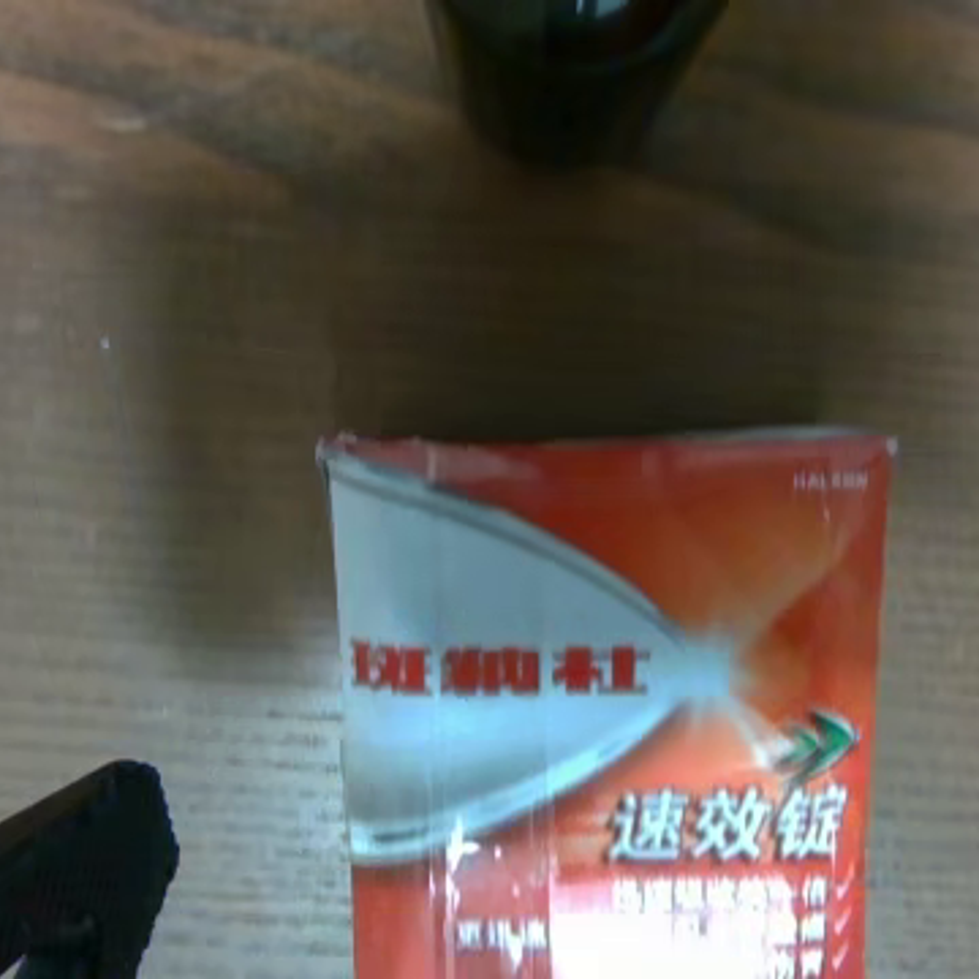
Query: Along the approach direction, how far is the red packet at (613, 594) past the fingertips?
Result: 1.7 centimetres.
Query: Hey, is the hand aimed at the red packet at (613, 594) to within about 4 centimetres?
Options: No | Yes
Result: Yes
